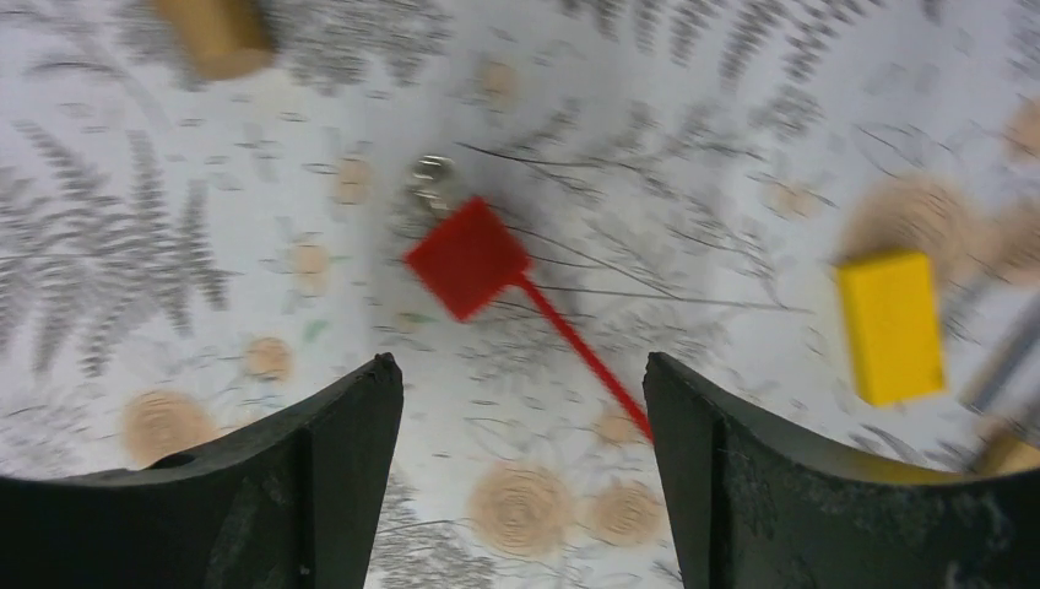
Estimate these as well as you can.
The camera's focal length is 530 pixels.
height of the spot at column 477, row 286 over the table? Approximately 2.0 cm.
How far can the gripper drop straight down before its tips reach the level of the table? Approximately 4.9 cm.
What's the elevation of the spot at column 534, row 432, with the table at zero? Approximately 0.0 cm.
